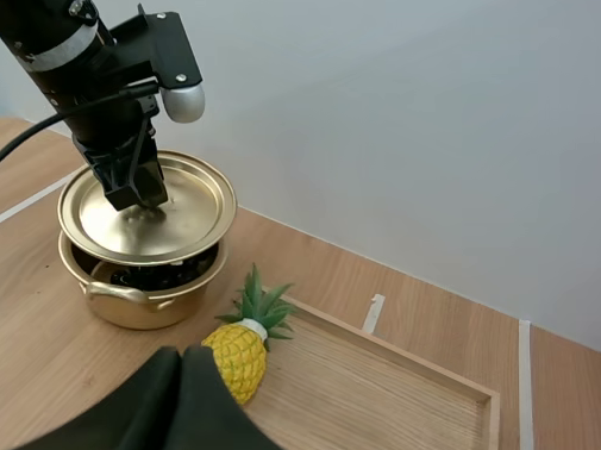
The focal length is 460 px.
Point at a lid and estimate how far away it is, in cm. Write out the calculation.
Location: (136, 236)
Edge pixels: (62, 229), (233, 191)
Span in pixels = sqrt((233 - 62)^2 + (229 - 191)^2) = 175 px
Physical span ≈ 16.7 cm
Depth = focal length * physical span / span in pixels = 460 * 16.7 / 175 = 43.9 cm
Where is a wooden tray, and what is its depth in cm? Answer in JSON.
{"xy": [382, 420], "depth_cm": 40.9}
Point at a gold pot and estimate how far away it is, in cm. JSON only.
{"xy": [129, 307], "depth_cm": 41.6}
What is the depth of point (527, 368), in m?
0.489
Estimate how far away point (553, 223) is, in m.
0.471
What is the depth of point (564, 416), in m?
0.448
